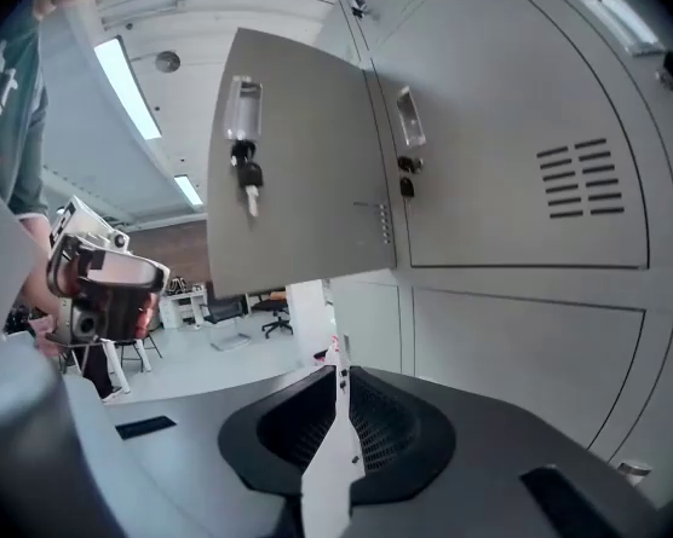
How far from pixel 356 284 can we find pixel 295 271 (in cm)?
23.1

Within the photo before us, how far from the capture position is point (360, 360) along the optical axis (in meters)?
0.438

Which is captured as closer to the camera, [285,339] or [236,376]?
[236,376]

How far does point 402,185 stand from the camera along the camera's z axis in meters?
0.214

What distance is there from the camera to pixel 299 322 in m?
1.563

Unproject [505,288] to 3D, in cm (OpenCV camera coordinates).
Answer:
(16.4, 1.7, 13.8)

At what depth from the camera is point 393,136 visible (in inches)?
9.70

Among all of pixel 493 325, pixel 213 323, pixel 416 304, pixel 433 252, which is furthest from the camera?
pixel 213 323

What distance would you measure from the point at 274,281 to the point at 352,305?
0.284 meters

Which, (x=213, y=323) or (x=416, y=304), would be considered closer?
(x=416, y=304)

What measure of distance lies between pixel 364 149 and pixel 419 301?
0.252 m

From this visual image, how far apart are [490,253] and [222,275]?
26.7cm

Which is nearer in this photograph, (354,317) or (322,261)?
(322,261)

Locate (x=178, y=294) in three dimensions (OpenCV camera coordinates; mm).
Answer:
(-3537, 531, 3379)

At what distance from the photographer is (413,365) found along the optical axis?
0.866 feet

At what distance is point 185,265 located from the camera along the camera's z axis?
3712 mm

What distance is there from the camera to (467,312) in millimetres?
178

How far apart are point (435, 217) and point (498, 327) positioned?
0.147 meters

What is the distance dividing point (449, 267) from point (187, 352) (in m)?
3.387

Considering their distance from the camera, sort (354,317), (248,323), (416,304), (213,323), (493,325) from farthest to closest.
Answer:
(248,323) → (213,323) → (354,317) → (416,304) → (493,325)

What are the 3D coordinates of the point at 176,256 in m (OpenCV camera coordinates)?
(-3.833, -0.322, 3.617)

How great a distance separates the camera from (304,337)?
156.4 cm

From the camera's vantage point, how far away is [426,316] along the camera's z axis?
0.773ft
